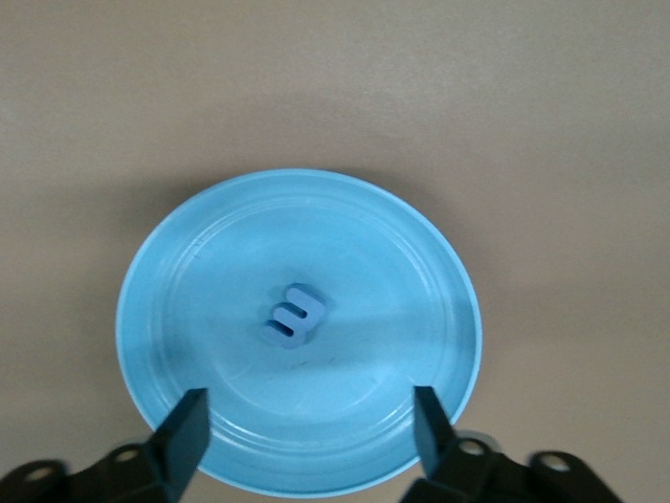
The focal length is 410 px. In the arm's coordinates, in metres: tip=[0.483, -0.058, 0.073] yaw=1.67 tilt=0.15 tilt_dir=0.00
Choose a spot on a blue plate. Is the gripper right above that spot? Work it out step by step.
Blue plate: at (312, 414)
Spot straight below the gripper: (319, 323)
Gap right in the image ≈ -0.005 m
Gap up in the image ≈ -0.063 m
Image right, in the arm's axes = (cos(yaw), sin(yaw)) = (cos(1.67), sin(1.67)) = (-0.099, 0.995)
Image up, in the arm's axes = (-sin(yaw), cos(yaw)) = (-0.995, -0.099)
Move = gap right × image right + gap up × image up = -0.005 × (-0.099, 0.995) + (-0.063) × (-0.995, -0.099) = (0.063, 0.001) m
New position = tip + move = (0.483, -0.058) + (0.063, 0.001) = (0.546, -0.057) m
Length of the move = √(0.063² + 0.001²) = 0.063 m
Lined up (within 0.02 m)? 0.063 ≥ 0.02, so no
